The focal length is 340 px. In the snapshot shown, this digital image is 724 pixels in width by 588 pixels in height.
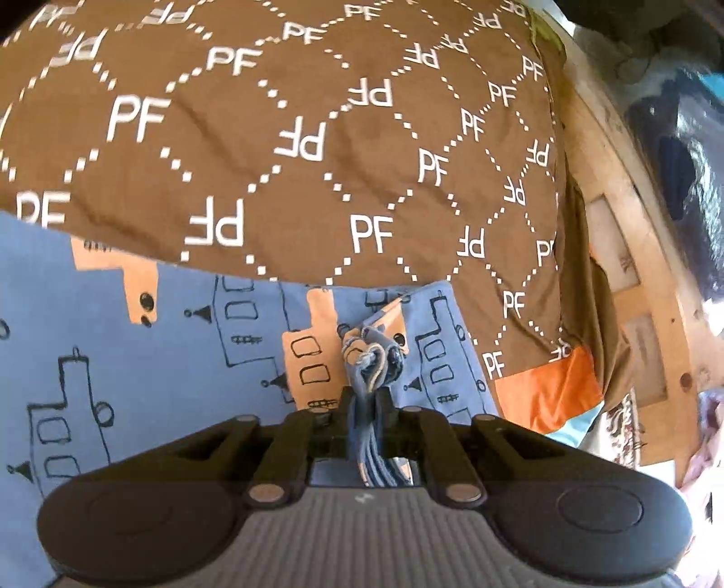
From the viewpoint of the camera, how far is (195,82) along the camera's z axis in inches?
5.44

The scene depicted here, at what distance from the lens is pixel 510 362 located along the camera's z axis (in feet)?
0.939

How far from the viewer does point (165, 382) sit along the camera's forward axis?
0.130 metres

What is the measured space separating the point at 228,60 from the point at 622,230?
52.6cm

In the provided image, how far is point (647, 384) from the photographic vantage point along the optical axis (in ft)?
1.285

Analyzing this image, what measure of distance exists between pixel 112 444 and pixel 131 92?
0.176 metres

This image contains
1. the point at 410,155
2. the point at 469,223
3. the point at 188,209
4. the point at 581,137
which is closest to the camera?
the point at 188,209

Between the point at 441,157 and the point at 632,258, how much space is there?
37.6 centimetres

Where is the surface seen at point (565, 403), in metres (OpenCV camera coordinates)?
(0.202, 0.091, 0.289)

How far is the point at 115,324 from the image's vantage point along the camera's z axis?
120 mm

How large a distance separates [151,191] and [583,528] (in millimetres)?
203

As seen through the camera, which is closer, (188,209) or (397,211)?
(188,209)

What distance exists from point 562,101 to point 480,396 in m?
0.489

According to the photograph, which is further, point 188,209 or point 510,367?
point 510,367

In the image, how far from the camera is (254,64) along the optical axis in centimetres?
15.9

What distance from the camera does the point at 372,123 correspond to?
0.676ft

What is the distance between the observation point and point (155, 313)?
0.443ft

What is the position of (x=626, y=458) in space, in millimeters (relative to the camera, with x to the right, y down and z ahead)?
(328, 183, 299)

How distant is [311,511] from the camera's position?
5.5cm

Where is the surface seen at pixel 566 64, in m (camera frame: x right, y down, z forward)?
(0.342, -0.425, 0.379)

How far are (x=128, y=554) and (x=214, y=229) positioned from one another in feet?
0.525

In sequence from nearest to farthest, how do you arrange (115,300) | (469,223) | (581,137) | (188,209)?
(115,300)
(188,209)
(469,223)
(581,137)

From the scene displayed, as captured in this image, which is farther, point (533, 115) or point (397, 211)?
point (533, 115)
